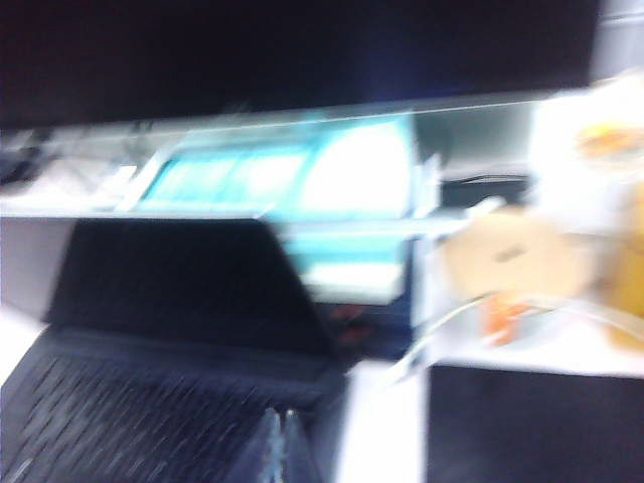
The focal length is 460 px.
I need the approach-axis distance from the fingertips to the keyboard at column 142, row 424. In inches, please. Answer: That'd be 6.8 inches.
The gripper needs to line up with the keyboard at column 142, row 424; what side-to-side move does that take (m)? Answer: 0.143 meters left, roughly.
